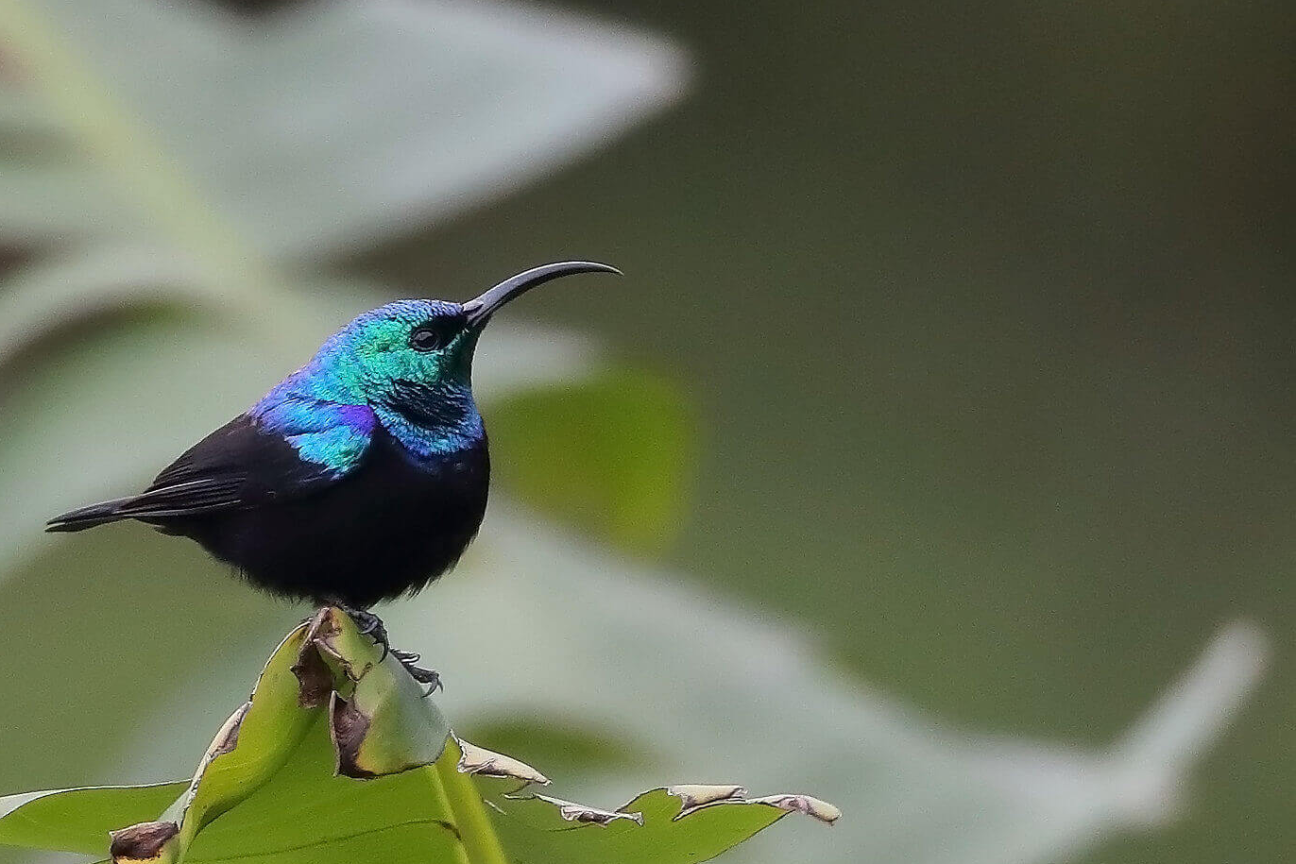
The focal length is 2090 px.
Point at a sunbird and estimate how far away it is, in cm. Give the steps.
Position in the image: (347, 465)
Endpoints: (47, 528), (614, 270)
Size in the image = √((614 − 47)² + (528 − 270)²) = 623 px
Real size ≈ 11.5 cm
Depth = focal length × real size / size in the image = 2090 × 11.5 / 623 = 38.6 cm
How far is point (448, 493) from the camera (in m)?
0.382
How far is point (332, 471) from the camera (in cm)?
38.0
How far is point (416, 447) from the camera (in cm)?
39.0
